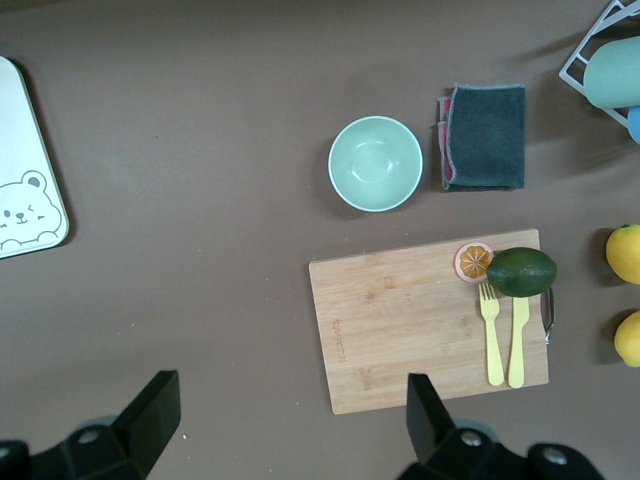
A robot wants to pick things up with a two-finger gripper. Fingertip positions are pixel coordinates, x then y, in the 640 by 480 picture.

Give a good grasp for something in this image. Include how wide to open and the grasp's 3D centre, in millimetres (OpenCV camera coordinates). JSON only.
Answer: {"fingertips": [[501, 300], [533, 241]], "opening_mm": 90, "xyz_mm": [263, 40, 521]}

